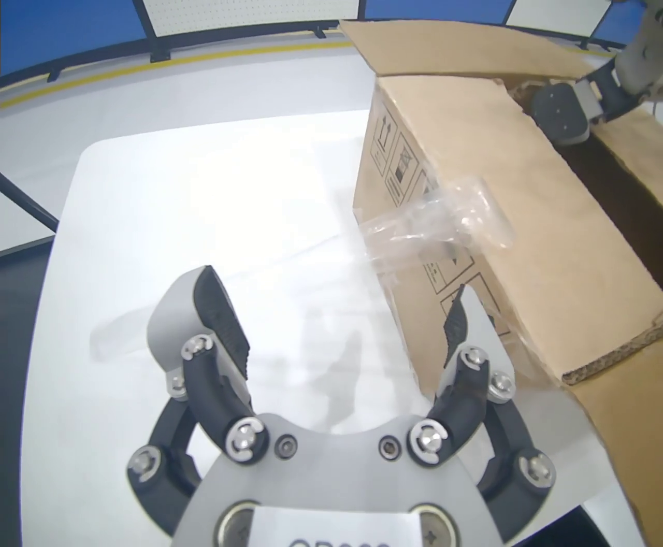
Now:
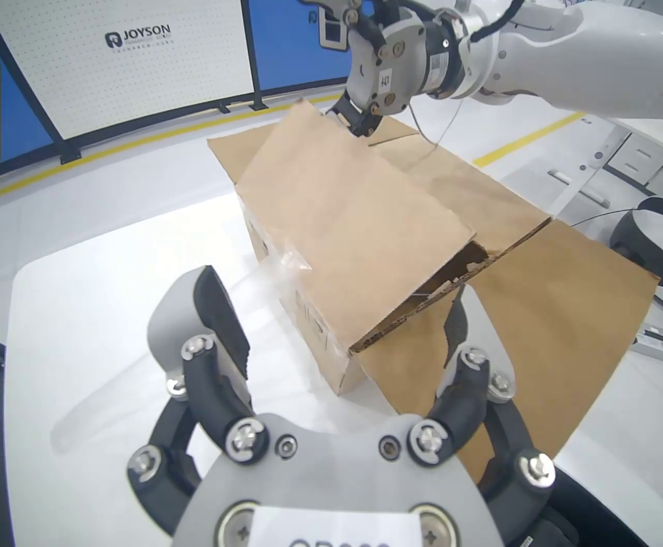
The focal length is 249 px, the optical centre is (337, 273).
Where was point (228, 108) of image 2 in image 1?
[324, 32]
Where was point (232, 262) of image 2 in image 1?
[319, 197]
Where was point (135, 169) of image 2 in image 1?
[219, 81]
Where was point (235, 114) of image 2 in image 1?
[332, 41]
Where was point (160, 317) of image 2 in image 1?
on the gripper
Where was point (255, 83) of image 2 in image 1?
[360, 11]
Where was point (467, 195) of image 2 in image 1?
out of view
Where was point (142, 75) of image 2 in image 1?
out of view
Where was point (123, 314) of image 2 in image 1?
[189, 224]
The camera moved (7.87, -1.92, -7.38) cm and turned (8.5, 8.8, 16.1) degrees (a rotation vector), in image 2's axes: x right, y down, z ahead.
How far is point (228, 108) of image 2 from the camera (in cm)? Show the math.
Same point in image 1: (324, 32)
Lens distortion: too large to triangulate
Estimated depth ≈ 208.9 cm
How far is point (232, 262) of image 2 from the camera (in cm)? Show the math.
Same point in image 1: (319, 197)
Lens distortion: small
Corrected for the turn = (319, 197) rotated by (-8.5, -8.8, -16.1) degrees = (266, 247)
Parallax in x = 266 − 232 = 34 px
Pixels from centre = 266 − 337 = -71 px
Depth = (focal length × move right − pixels from centre × move ahead) ÷ parallax = (249 × 7.87 − (-71) × (-7.38)) ÷ 34 = (1959.63 − 523.98) ÷ 34 = 1435.65 ÷ 34 = 42.2 cm
